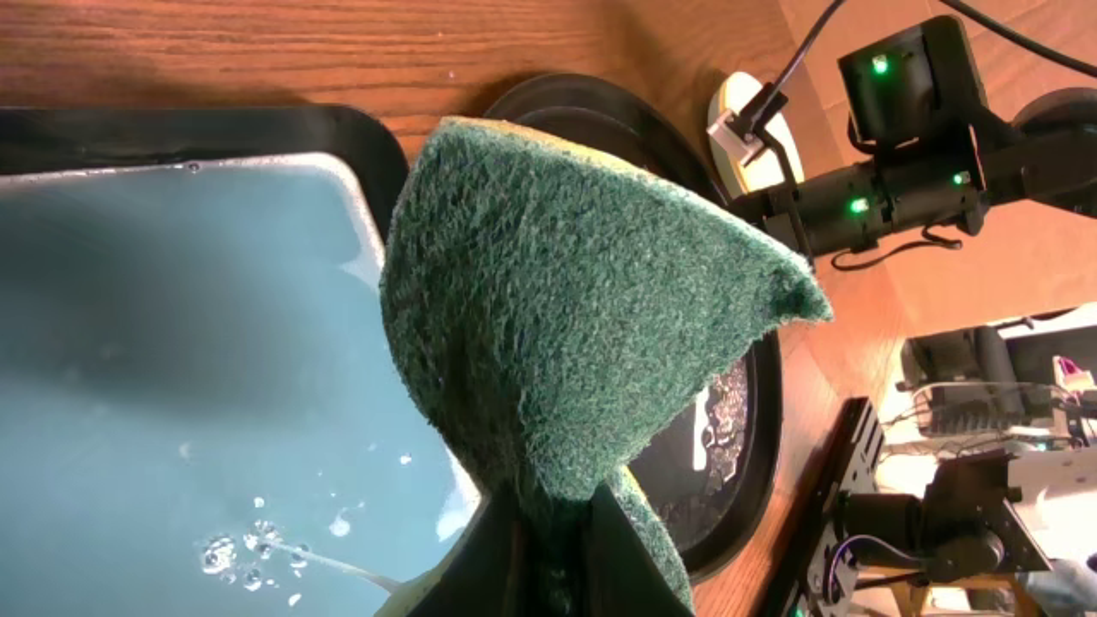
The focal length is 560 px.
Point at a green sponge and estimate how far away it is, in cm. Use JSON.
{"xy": [585, 290], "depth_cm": 8.4}
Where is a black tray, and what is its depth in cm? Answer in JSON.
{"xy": [573, 105], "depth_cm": 41.6}
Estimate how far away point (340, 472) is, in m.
0.24
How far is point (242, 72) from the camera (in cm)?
25.7
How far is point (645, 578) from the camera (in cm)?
6.1
